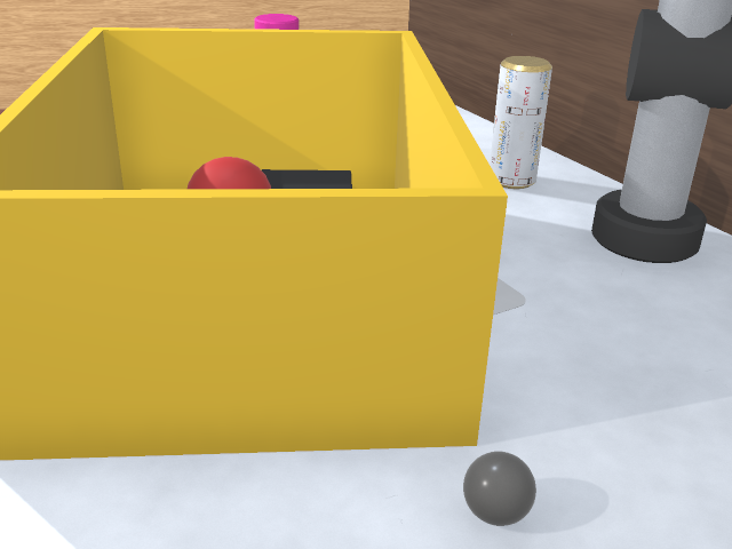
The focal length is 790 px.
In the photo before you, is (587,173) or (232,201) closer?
(232,201)

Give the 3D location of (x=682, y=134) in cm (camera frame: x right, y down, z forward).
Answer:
(27.2, -12.0, 67.9)

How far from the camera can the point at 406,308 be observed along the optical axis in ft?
1.450

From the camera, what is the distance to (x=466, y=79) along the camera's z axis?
43.80 inches

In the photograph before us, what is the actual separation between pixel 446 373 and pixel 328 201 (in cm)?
13.1

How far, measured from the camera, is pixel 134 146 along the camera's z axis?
2.578ft

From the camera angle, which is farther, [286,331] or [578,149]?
[578,149]

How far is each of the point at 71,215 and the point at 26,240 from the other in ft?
0.092

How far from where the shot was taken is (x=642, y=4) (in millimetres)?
821

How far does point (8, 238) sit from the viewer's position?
40.4 centimetres

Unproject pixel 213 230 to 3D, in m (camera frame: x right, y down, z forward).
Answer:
(-0.079, -0.023, 0.410)

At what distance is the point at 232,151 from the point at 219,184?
0.644ft

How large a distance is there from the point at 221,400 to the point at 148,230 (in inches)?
4.54

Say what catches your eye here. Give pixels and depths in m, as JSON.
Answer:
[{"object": "can", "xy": [519, 120], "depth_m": 0.823}, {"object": "ball", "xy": [499, 488], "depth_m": 0.417}]

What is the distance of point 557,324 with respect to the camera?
0.624 m

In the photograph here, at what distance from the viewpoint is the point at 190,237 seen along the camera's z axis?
411 millimetres

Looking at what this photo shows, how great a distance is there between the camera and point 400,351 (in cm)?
45.6

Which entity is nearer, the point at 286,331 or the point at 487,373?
the point at 286,331
